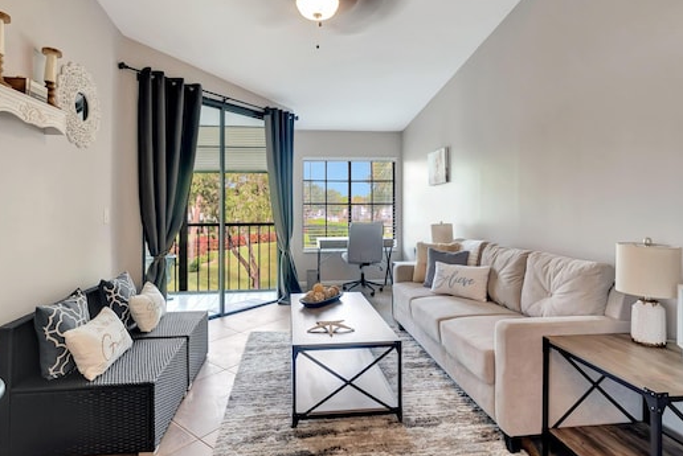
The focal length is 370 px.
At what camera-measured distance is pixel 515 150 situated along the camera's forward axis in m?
3.20

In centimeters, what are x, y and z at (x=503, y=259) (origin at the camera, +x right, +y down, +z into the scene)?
(133, 25, 307)

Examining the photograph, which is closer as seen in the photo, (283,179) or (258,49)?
(258,49)

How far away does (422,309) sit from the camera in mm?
2948

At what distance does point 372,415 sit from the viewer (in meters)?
2.21

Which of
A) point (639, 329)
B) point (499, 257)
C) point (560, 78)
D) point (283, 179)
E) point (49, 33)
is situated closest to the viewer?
point (639, 329)

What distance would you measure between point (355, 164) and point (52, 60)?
4497 millimetres

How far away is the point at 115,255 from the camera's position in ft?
10.3

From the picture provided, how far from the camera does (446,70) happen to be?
4094 millimetres

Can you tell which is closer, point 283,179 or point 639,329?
point 639,329

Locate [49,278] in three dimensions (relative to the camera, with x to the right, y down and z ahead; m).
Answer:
(-1.81, 0.31, 2.23)

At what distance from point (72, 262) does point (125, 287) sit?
0.38 metres

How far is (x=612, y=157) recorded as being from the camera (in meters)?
2.29

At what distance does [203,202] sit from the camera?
4105 mm

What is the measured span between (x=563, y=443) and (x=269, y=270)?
3.88 metres

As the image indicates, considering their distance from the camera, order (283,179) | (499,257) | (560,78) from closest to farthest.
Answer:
(560,78) < (499,257) < (283,179)

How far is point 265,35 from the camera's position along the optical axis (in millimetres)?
3168

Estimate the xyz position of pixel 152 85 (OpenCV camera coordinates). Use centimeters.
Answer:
(-178, -135, 335)

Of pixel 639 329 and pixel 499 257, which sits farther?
pixel 499 257

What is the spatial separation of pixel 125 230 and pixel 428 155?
12.3 feet

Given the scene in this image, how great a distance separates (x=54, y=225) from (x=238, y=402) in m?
1.63

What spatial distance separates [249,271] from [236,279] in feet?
0.85

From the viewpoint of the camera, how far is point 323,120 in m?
5.46
